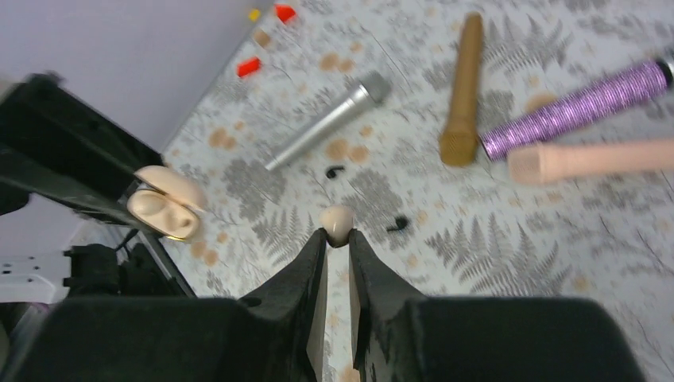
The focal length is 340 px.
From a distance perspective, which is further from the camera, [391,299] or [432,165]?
[432,165]

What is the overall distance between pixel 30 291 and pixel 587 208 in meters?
0.706

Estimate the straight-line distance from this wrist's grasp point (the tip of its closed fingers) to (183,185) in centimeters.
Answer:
13.5

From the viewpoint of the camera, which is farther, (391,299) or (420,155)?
(420,155)

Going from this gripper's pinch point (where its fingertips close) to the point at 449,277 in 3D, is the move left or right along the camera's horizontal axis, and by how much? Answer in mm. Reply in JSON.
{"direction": "right", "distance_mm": 132}

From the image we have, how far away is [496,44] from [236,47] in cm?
61.4

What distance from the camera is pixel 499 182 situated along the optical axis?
0.422m

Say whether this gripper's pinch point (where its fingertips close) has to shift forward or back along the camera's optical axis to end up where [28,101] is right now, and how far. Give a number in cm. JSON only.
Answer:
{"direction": "forward", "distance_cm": 7.4}

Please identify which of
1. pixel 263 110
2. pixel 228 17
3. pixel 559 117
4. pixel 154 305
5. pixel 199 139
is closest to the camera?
pixel 154 305

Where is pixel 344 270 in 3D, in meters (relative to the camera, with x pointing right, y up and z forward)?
(0.006, -0.104, 0.474)

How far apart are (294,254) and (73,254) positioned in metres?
0.330

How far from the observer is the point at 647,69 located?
1.159ft

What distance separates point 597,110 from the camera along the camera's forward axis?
0.369m

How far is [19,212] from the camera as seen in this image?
0.703 metres

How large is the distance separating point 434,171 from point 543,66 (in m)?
0.195

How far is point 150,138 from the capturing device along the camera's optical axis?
2.662 ft

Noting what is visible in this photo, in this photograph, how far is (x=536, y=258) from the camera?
37.9cm

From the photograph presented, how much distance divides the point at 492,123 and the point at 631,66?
0.527 ft

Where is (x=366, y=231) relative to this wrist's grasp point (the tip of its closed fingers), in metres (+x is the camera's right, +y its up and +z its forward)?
(0.037, -0.032, 0.331)

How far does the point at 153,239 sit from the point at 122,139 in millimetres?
476

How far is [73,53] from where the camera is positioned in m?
0.630

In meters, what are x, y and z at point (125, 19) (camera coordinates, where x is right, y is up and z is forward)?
(-0.416, 0.339, 0.658)

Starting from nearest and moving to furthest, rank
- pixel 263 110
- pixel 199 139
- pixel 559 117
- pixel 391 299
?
pixel 391 299 < pixel 559 117 < pixel 263 110 < pixel 199 139

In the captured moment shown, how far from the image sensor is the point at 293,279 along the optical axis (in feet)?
0.291

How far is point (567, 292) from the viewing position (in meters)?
0.356

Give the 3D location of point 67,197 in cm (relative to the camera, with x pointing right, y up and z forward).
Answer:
(-19.0, -0.2, 23.7)

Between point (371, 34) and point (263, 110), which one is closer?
point (371, 34)
